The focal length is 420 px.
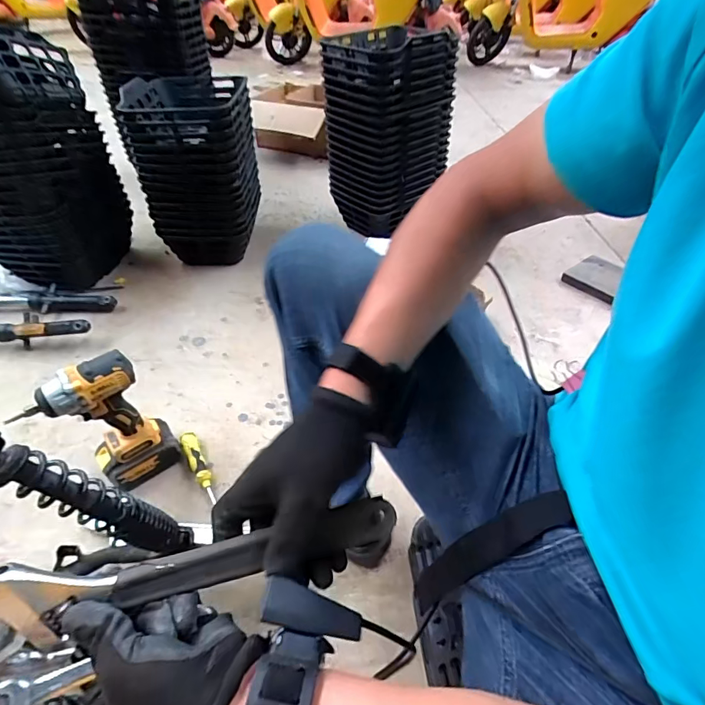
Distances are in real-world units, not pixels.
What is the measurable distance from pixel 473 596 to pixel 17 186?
46.92 inches

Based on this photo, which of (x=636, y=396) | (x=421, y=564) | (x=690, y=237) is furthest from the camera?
(x=421, y=564)

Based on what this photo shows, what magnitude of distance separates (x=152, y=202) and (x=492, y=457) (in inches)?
43.23

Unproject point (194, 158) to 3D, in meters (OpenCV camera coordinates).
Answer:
(-0.393, -0.485, 1.053)

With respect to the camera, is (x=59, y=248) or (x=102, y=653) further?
(x=59, y=248)

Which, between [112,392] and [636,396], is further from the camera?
[112,392]

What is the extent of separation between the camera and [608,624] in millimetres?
280

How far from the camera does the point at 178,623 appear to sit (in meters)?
0.272

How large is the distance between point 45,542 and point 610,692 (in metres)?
0.773

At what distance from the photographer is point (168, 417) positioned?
86.8 centimetres

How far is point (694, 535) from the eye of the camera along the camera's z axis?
204 millimetres

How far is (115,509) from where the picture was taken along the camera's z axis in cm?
48.5

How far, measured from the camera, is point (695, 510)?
20.3 cm

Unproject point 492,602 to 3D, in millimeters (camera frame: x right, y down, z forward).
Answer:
(117, 209, 352)

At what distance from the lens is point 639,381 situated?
22.4 cm

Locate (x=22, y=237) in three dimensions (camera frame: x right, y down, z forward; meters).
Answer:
(-0.813, -0.285, 1.042)

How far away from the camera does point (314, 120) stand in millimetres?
1832

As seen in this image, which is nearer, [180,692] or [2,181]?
[180,692]

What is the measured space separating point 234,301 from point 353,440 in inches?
36.82

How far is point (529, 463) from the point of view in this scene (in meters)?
0.376

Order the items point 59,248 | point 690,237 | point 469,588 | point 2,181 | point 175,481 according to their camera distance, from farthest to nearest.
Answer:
point 59,248 > point 2,181 > point 175,481 > point 469,588 > point 690,237

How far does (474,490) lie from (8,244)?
4.076 feet

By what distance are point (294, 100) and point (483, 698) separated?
7.081ft
